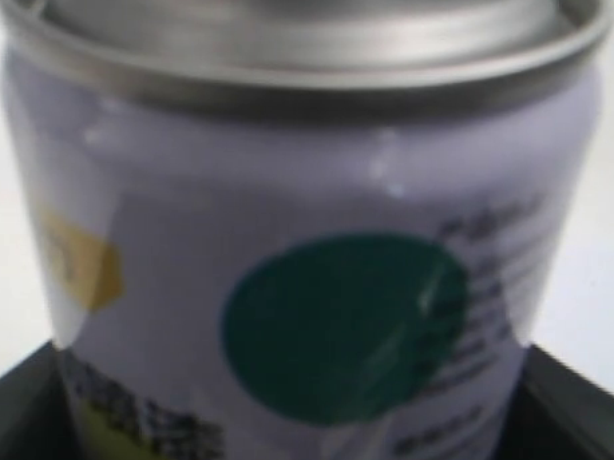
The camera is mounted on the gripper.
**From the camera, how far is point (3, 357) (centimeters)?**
18.8 centimeters, roughly.

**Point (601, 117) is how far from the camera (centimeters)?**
I'd say 31.3 centimeters.

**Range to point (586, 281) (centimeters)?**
The camera is 23.9 centimeters from point (586, 281).

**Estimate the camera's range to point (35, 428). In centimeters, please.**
Somewhere near 8.0 centimeters.

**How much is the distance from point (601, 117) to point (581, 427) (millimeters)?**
My estimate is 268 millimeters.

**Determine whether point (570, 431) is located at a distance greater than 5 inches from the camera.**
No

